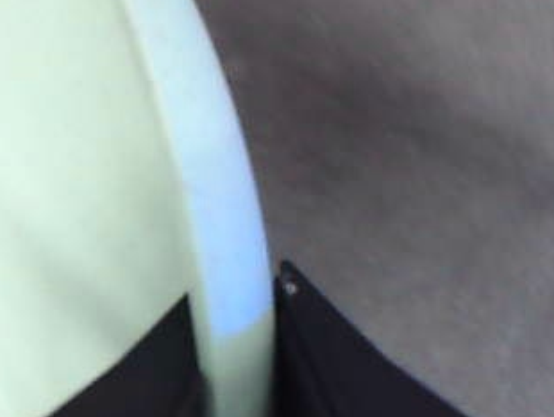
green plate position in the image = (9, 179)
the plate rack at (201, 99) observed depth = Plate rack not found
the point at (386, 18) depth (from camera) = 31 cm
